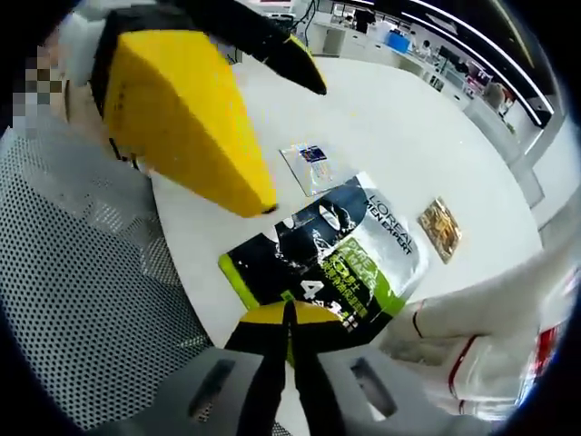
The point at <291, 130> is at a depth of 20.6 cm.
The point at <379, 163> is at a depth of 19.9 cm.
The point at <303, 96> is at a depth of 25.3 cm.
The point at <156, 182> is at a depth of 15.4 cm.
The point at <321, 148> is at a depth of 19.6 cm.
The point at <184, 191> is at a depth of 15.4 cm.
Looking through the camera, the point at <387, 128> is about 24.3 cm away.
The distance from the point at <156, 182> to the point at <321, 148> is 17.6 cm.
